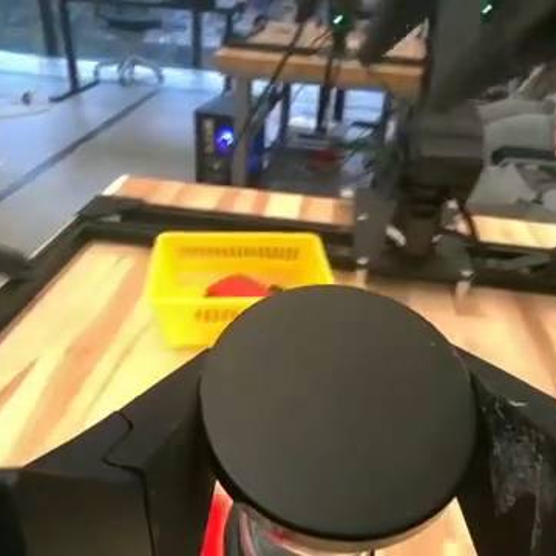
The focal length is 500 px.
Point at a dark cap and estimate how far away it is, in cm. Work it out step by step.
Location: (337, 408)
Edges: (203, 413), (474, 413)
Apparent size = 474 - 203 = 271 px
Actual size ≈ 4.5 cm
Distance = focal length × actual size / apparent size = 500 × 4.5 / 271 = 8.3 cm
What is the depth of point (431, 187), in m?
0.480
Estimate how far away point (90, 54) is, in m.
4.264
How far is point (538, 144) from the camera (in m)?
1.963
